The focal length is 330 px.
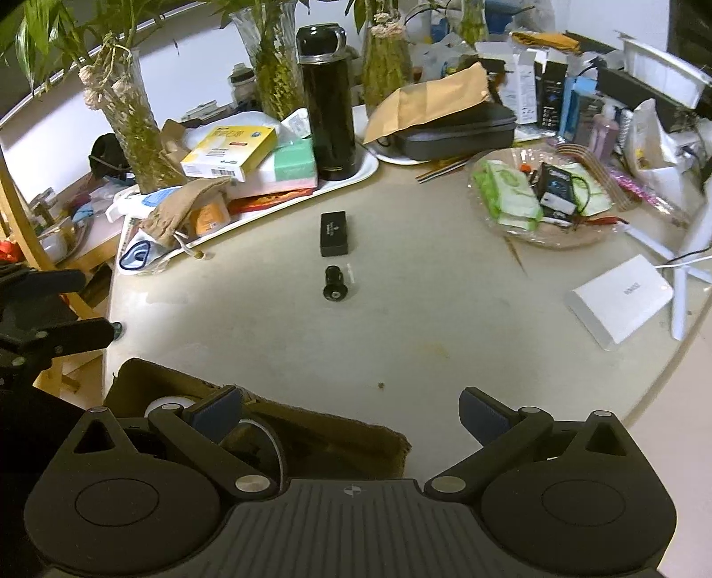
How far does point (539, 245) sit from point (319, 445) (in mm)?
344

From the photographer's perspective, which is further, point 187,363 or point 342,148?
point 342,148

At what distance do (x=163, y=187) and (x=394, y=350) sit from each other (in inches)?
19.22

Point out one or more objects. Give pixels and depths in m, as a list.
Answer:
- bare table (445, 303): 0.332 m
- small black cylinder (335, 285): 0.336 m
- flat black case (334, 234): 0.390 m
- cardboard box (338, 434): 0.205 m
- crowded white tray (356, 171): 0.490 m

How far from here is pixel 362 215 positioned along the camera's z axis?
43.1 centimetres

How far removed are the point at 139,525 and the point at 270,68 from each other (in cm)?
58.8

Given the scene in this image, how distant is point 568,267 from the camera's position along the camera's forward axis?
340 mm

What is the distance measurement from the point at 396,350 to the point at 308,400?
0.093m

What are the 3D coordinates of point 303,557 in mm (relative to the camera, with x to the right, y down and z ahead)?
(-7, 35, 37)

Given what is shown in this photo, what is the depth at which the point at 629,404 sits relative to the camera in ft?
0.768

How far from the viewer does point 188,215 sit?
37.9 cm

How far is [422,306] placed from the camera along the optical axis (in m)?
0.332

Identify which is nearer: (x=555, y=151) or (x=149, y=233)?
(x=149, y=233)

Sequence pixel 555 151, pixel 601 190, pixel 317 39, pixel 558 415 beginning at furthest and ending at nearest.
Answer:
pixel 555 151 → pixel 601 190 → pixel 317 39 → pixel 558 415

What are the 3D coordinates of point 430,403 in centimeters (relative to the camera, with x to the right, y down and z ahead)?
(6.5, 8.1, 27.1)

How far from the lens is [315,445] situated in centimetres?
21.9

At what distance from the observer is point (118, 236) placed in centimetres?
65.8

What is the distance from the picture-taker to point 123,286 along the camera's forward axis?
16.15 inches
